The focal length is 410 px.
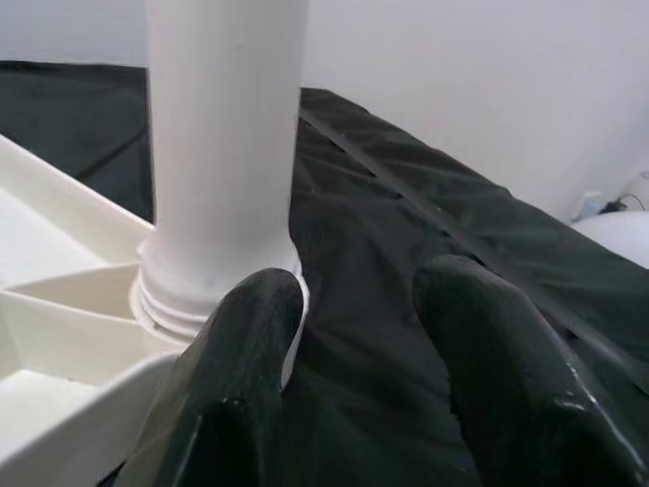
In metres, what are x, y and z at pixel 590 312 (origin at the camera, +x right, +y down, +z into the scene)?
(0.134, 0.038, 0.206)

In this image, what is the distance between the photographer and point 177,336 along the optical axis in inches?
4.53

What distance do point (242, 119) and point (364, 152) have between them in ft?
0.980

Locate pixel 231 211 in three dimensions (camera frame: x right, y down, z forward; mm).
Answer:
(-24, -7, 104)

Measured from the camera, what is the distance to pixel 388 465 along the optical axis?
0.116 m

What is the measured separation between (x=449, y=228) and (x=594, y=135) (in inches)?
31.83

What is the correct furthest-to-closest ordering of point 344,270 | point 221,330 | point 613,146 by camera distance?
point 613,146, point 344,270, point 221,330

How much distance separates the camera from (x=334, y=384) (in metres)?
0.143

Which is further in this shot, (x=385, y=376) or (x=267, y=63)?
(x=385, y=376)

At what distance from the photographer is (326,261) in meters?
0.213

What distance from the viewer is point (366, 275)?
206mm

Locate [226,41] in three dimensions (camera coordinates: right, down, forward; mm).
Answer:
(-21, -41, 86)

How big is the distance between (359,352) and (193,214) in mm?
87

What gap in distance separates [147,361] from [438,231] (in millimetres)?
205

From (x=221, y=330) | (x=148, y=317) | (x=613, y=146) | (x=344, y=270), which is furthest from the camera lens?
(x=613, y=146)

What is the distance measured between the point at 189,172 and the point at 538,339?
8.2cm

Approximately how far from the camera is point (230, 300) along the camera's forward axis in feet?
0.264

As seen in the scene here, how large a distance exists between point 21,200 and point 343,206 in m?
0.183

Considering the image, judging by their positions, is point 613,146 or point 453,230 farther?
point 613,146

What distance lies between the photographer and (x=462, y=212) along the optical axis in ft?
0.982

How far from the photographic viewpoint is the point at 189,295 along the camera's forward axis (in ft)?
0.368

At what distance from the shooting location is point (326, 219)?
10.02 inches

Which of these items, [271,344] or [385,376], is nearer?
[271,344]
